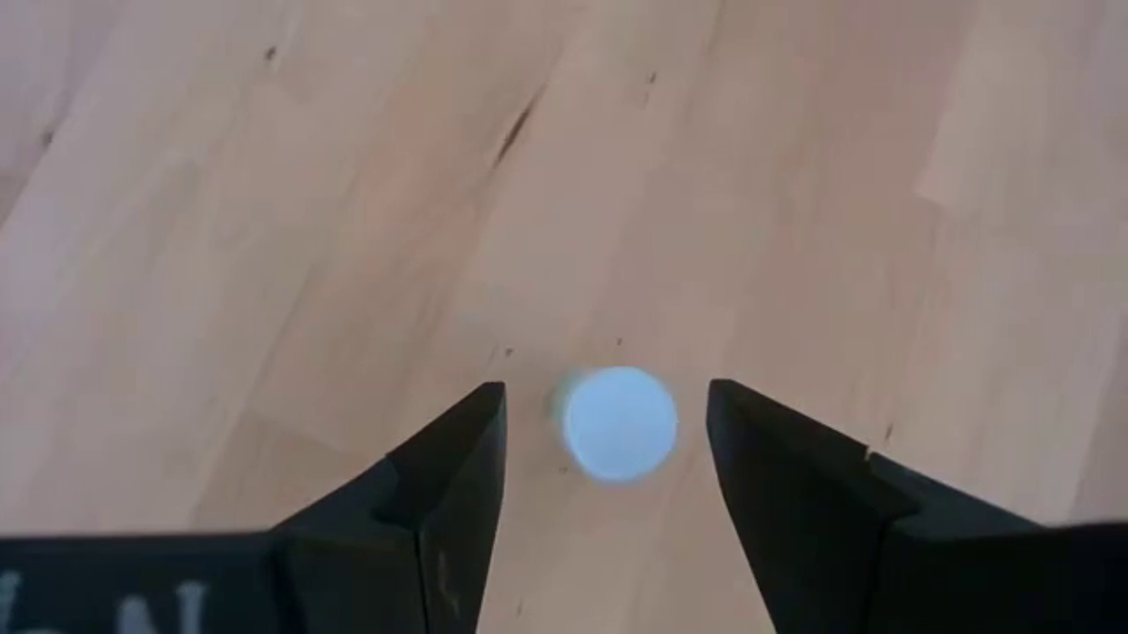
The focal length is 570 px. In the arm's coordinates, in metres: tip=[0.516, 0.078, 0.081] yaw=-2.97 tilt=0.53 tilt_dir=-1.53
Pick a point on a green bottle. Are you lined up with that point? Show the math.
Green bottle: at (619, 423)
Spot straight below the gripper: (603, 411)
Error right in the picture: about 0.004 m
Error up in the picture: about -0.003 m
Picture right, in the arm's axes = (cos(yaw), sin(yaw)) = (cos(-2.97), sin(-2.97)) = (-0.985, -0.171)
Picture up, in the arm's axes = (-sin(yaw), cos(yaw)) = (0.171, -0.985)
Move = error right * picture right + error up * picture up = 0.004 * (-0.985, -0.171) + (-0.003) * (0.171, -0.985) = (-0.004, 0.002) m
Target = tip + move = (0.516, 0.078) + (-0.004, 0.002) = (0.512, 0.080) m
Length of the move = sqrt((-0.004)^2 + 0.002^2) = 0.004 m
Lined up (within 0.02 m)? 0.004 < 0.02, so yes
